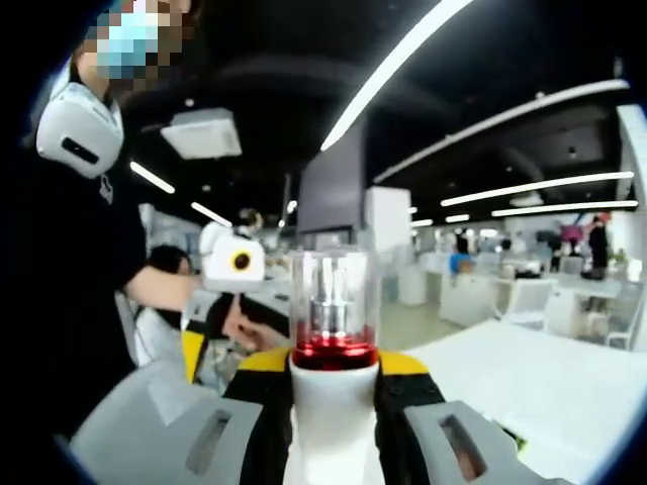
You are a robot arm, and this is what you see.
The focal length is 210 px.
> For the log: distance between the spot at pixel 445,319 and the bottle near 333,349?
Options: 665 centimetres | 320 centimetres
320 centimetres
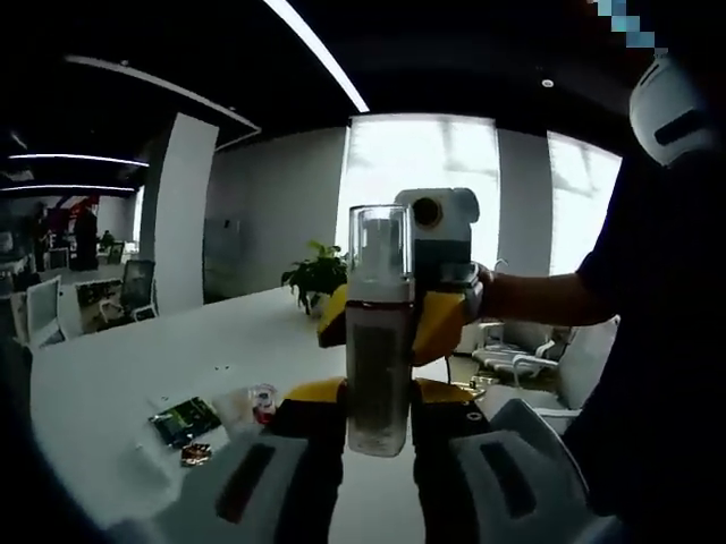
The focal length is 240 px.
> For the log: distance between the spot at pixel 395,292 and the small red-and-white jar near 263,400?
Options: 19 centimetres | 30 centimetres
30 centimetres
